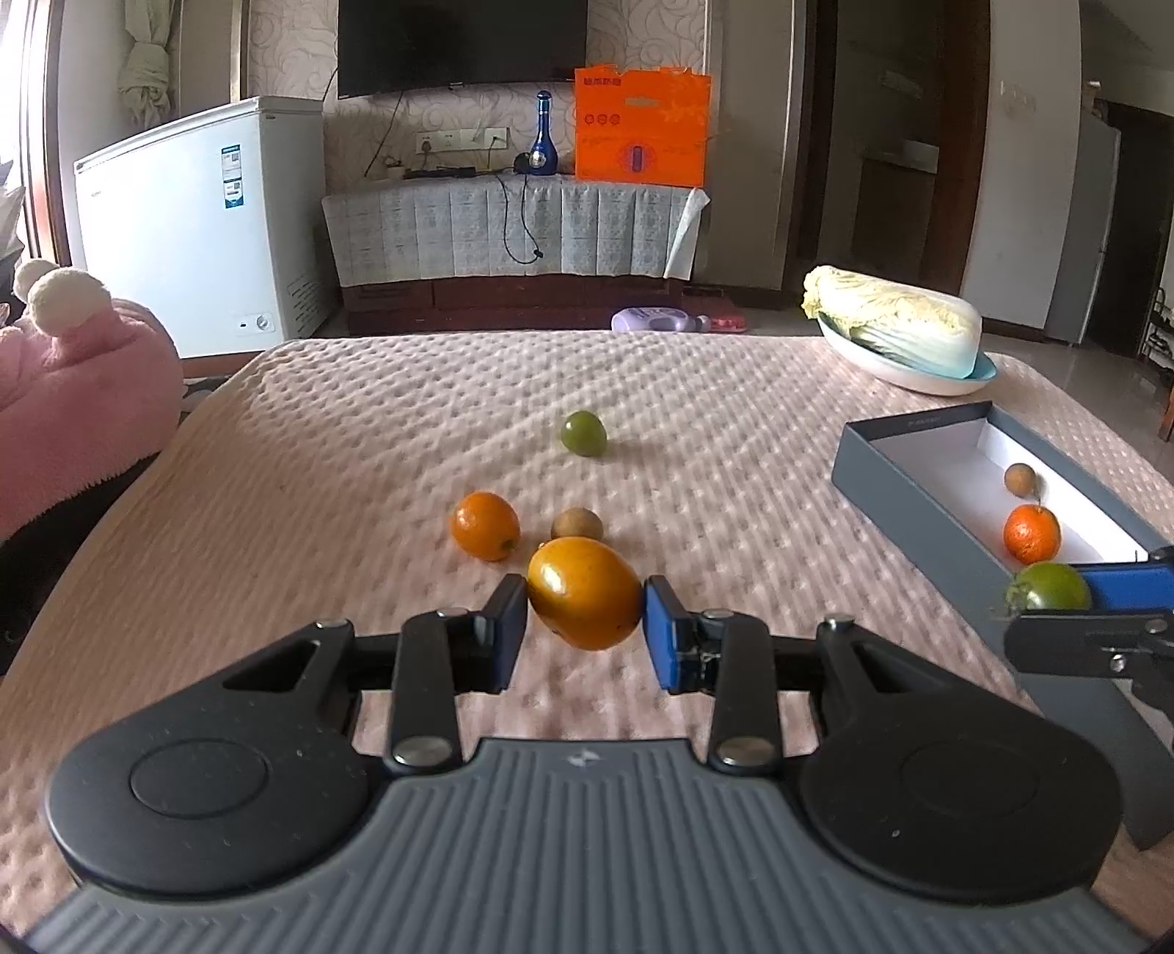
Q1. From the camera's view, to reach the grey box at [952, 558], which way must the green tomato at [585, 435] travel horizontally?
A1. Right.

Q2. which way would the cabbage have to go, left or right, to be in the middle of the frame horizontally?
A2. Left.

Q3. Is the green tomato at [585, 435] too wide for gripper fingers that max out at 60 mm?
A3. No.

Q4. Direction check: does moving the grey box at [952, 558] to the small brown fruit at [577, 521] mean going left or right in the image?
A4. Left.

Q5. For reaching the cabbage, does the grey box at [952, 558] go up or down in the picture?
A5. Up.

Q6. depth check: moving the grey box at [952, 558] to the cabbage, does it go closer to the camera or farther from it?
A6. Farther.

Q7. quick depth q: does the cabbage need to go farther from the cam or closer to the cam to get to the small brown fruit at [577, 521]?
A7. Closer.

